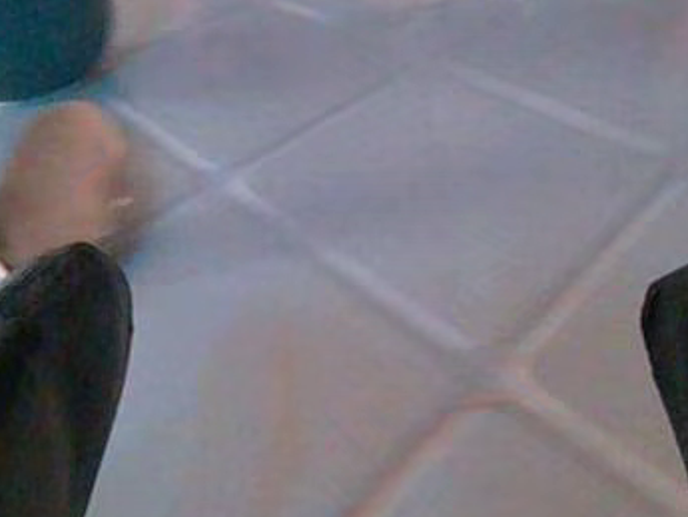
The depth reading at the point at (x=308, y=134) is 0.258 m.
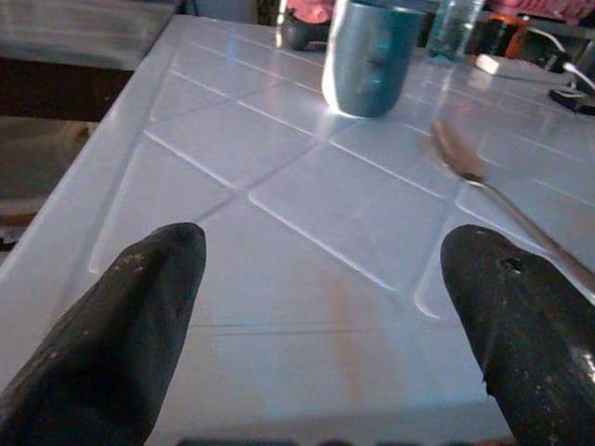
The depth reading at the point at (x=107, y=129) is 0.264 m.
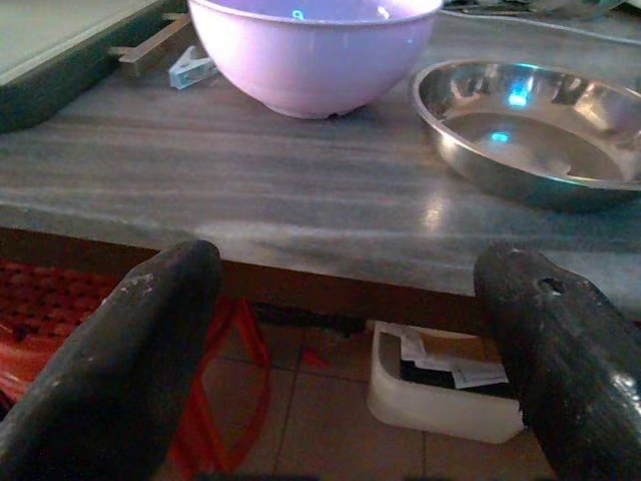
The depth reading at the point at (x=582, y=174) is 0.218 m.
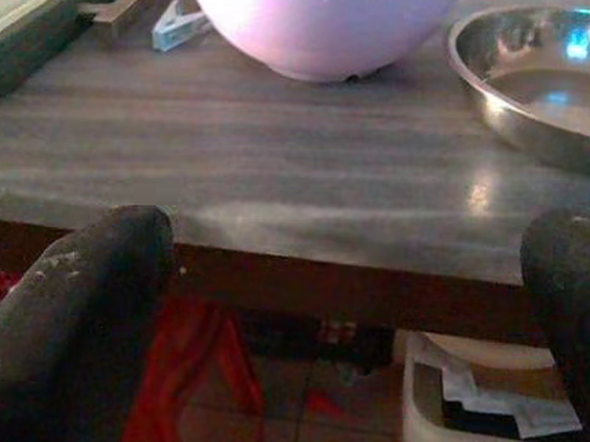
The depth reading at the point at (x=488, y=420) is 0.680 m.
